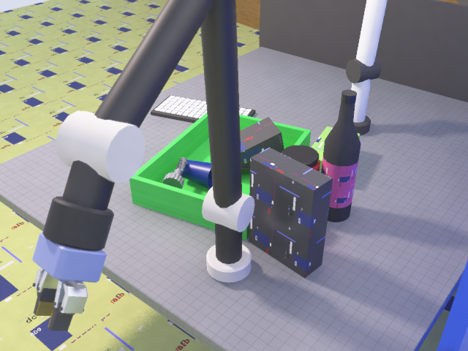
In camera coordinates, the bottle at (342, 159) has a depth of 107.0 cm.
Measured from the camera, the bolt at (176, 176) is 117.3 cm away.
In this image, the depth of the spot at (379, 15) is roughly 131.1 cm.
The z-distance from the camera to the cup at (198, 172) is 123.9 cm.
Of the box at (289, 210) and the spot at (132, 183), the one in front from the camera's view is the box at (289, 210).
